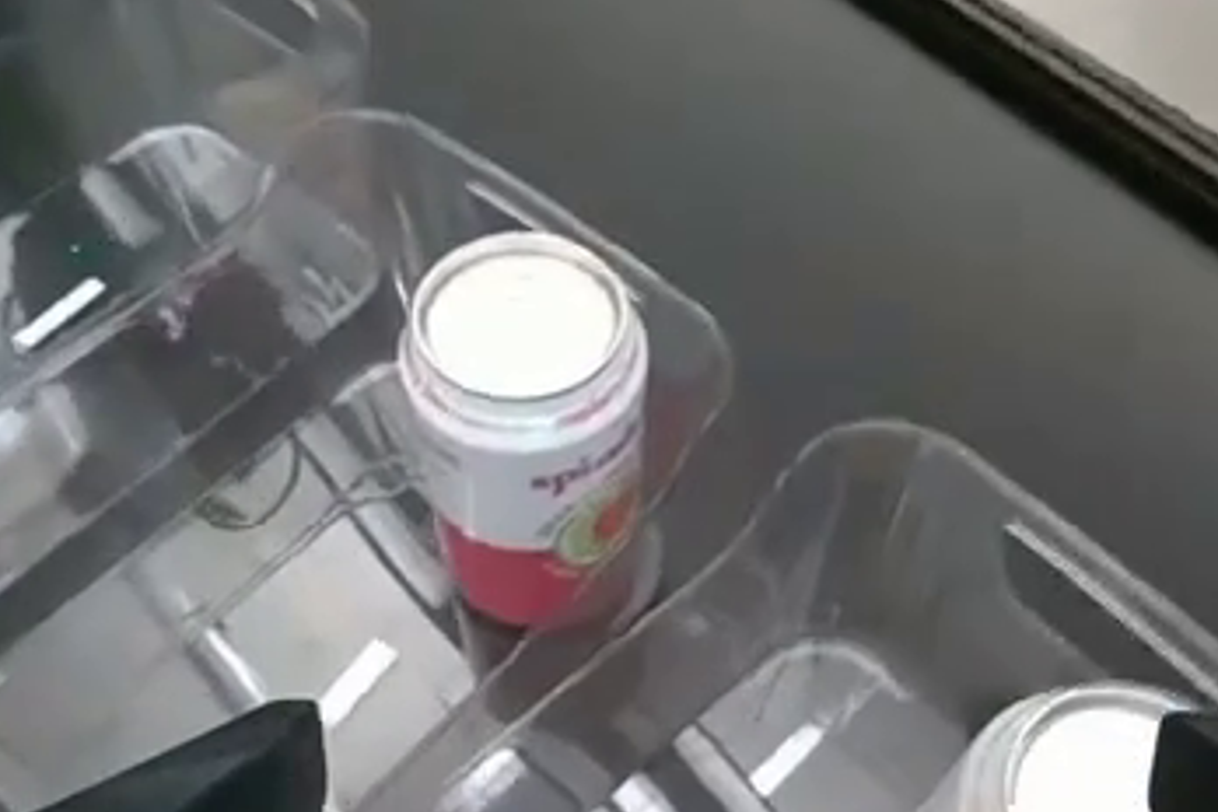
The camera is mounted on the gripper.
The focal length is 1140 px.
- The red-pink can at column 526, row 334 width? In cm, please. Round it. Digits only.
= 6
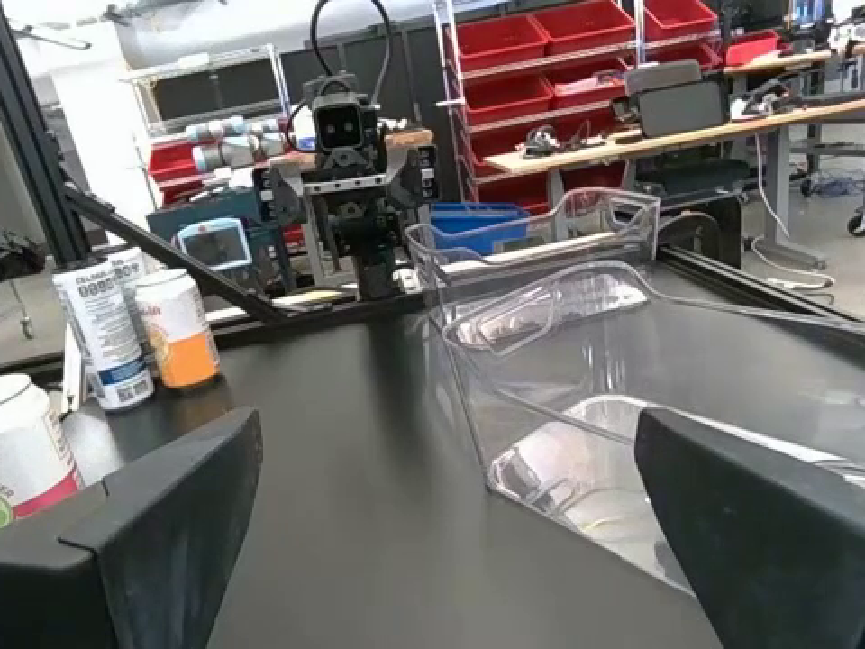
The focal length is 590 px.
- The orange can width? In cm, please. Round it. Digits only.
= 6
